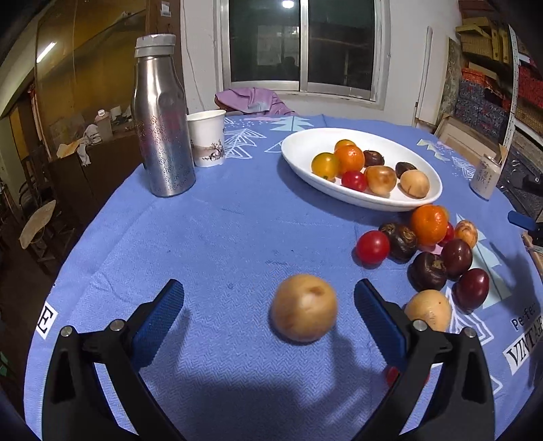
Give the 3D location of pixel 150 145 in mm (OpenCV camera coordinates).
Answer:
(-141, -94, 208)

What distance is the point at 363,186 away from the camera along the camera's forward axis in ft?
0.730

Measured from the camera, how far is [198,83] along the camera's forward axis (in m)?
1.106

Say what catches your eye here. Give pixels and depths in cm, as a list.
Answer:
- blue-clothed bench [221,237]: 20.0 cm

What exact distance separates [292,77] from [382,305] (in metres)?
1.551

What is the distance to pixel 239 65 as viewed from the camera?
3.795 ft

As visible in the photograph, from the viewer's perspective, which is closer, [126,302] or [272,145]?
[126,302]

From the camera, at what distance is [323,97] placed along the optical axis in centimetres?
117.9

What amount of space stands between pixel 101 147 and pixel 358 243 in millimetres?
1238

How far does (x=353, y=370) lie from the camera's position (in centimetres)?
10.5

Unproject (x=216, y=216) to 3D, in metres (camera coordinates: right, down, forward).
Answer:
(-0.057, -0.008, 0.225)

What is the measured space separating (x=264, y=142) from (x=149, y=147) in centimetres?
23.7

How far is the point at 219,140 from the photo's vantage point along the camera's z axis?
299mm

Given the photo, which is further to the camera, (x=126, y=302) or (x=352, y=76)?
(x=352, y=76)

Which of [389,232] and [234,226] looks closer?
[389,232]

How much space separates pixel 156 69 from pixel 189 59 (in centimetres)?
127.4

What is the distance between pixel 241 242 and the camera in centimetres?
19.7

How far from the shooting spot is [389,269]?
0.553 ft
